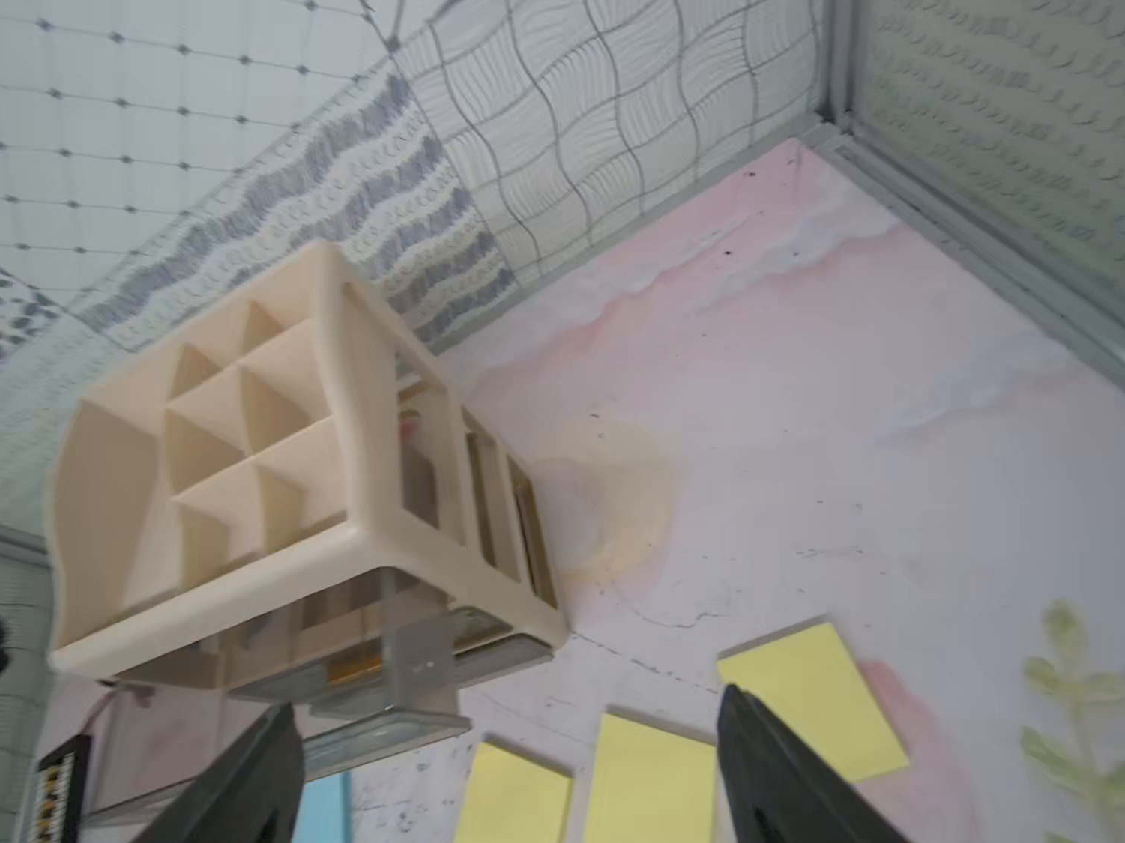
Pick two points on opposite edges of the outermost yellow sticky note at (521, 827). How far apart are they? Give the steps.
Real span ≈ 7.7 cm
Opposite edges: (461, 813), (562, 837)
Span in the image = √((562 - 461)² + (837 - 813)²) = 104 px
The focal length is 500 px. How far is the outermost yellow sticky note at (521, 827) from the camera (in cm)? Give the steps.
Distance = focal length × real span / span in the image = 500 × 7.7 / 104 = 37.0 cm
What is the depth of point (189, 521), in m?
0.26
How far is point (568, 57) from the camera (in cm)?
47.0
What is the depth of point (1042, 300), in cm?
37.3
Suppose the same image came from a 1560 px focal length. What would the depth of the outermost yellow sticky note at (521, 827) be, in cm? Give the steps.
Distance = focal length × real span / span in the image = 1560 × 7.7 / 104 = 115.5 cm
